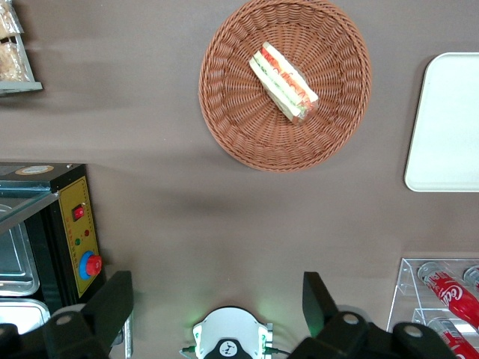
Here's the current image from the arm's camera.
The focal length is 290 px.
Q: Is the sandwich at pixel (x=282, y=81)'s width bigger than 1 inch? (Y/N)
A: Y
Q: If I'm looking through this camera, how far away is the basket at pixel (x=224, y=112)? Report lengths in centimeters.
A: Approximately 54.7 centimeters
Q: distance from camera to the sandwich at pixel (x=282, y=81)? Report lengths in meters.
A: Approximately 0.454 meters
